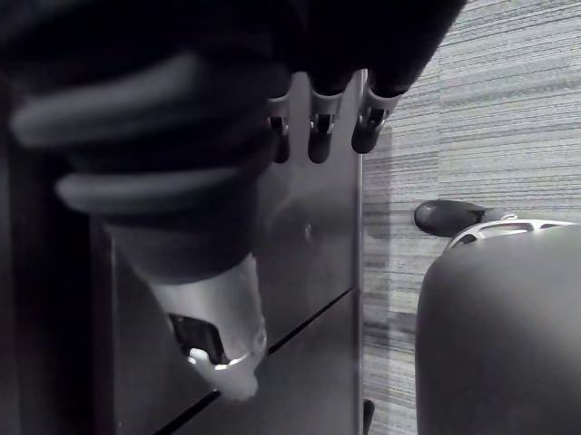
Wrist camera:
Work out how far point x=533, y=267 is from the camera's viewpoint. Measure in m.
About 0.081 metres.
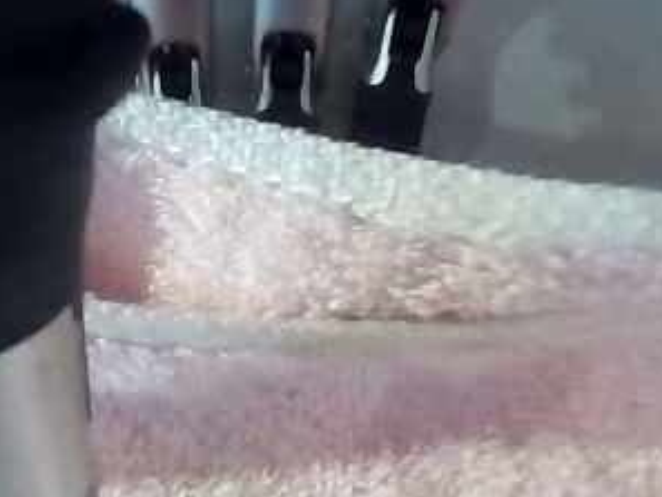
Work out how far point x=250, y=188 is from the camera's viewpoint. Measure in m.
About 0.098 metres.
